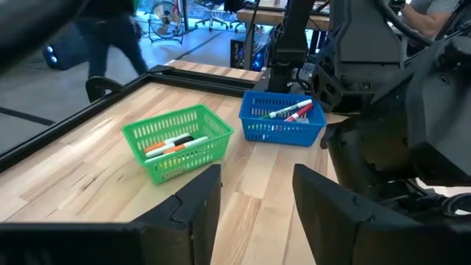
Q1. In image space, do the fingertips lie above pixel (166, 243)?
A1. yes

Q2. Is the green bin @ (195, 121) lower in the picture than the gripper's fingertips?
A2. no

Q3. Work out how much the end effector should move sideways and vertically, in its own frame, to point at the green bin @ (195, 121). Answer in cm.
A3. left: 9.1 cm, then down: 7.6 cm

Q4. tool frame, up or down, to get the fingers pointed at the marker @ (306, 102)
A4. down

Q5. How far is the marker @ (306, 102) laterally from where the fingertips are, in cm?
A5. right: 12.7 cm

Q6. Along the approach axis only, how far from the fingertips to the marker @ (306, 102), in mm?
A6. 373 mm

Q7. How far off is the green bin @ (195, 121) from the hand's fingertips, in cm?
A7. 36.2 cm

